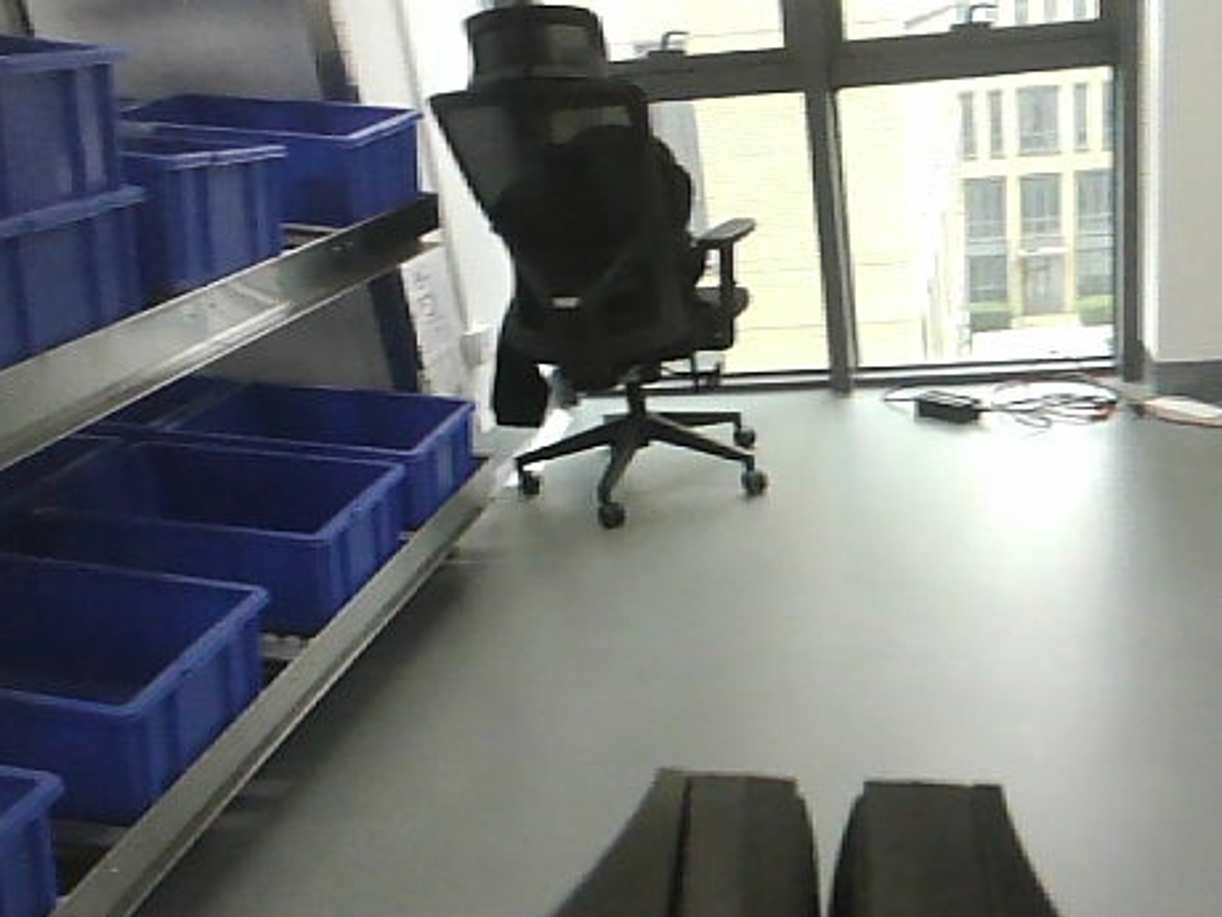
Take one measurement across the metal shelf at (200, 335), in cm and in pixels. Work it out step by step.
Physical size ≈ 10.6 cm
Endpoints: (181, 295), (214, 362)
Apparent size = √((214 − 181)² + (362 − 295)²) = 75 px
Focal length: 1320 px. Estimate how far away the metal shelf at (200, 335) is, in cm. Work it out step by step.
Depth = focal length × physical size / apparent size = 1320 × 10.6 / 75 = 186.6 cm
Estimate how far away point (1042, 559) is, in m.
2.578
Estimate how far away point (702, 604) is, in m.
2.518
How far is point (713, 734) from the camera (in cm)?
206.6
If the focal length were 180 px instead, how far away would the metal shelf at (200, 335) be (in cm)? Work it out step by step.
Depth = focal length × physical size / apparent size = 180 × 10.6 / 75 = 25.4 cm
